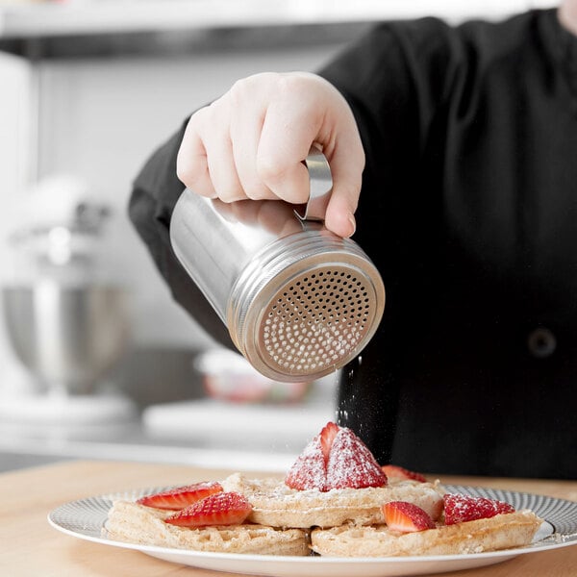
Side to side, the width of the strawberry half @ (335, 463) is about 30 mm.
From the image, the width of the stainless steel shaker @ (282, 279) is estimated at 84 mm.
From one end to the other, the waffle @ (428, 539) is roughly 96 mm.
